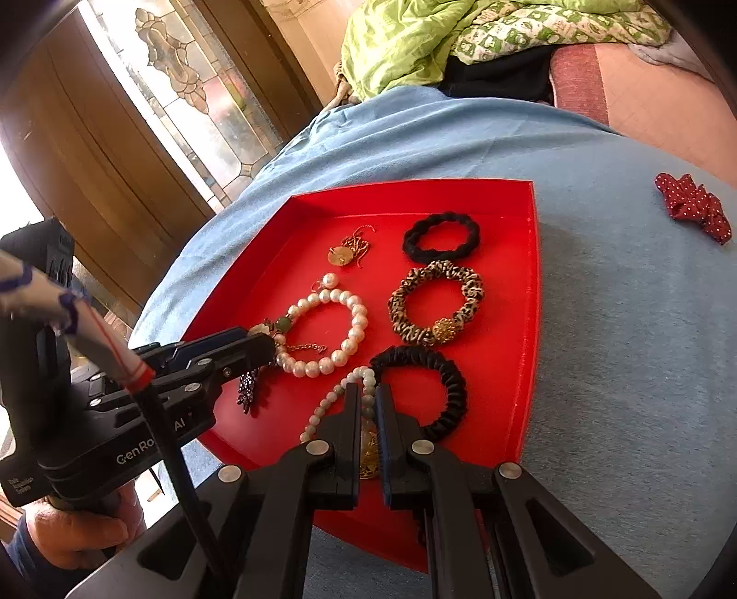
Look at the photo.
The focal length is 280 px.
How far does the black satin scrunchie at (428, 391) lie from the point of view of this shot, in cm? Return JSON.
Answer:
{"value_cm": 13.8}
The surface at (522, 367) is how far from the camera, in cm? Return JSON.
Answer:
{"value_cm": 12.7}
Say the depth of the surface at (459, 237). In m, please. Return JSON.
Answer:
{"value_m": 0.197}
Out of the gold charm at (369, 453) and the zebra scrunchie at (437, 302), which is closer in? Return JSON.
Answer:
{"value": "gold charm"}
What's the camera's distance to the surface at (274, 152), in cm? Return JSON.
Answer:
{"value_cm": 86.1}
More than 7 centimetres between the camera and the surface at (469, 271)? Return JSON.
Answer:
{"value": true}
